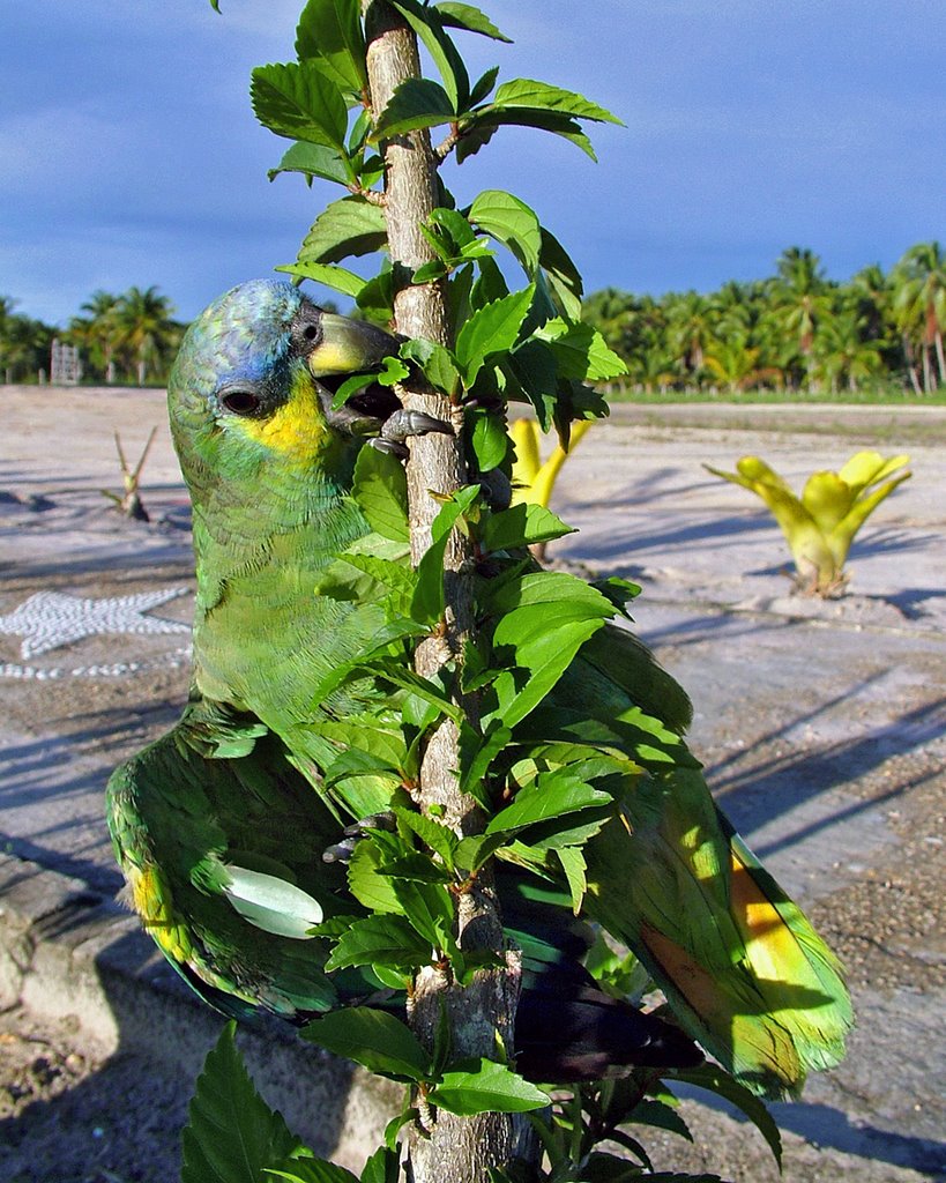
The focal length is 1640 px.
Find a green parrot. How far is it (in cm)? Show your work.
Position in the image: (280, 748)
Opposite edges: (172, 370), (764, 1091)
Span in the image = √((764 − 172)² + (1091 − 370)²) = 933 px
True span ≈ 27.0 cm
Distance = focal length × true span ÷ span in the image = 1640 × 27.0 ÷ 933 = 47.5 cm
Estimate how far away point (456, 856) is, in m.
0.345
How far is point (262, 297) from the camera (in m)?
0.451
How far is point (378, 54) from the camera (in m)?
0.356
